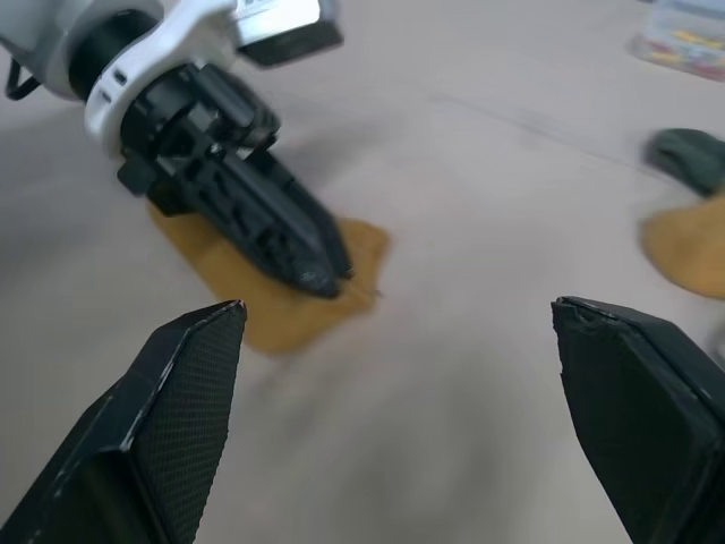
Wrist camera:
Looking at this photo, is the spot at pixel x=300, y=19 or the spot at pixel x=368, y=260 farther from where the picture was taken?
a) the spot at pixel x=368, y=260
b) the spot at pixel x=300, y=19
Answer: a) the spot at pixel x=368, y=260
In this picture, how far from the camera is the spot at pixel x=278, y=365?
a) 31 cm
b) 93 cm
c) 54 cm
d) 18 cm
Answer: d) 18 cm
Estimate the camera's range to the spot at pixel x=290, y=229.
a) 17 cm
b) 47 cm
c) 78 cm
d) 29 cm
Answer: a) 17 cm
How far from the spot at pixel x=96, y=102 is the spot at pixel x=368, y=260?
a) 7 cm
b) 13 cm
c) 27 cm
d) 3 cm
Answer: b) 13 cm
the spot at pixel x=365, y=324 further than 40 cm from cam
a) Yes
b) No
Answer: b) No
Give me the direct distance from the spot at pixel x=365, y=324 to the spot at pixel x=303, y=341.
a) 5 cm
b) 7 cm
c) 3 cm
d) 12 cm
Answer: c) 3 cm
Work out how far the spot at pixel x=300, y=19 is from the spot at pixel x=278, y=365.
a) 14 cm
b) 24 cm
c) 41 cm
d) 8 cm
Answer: a) 14 cm
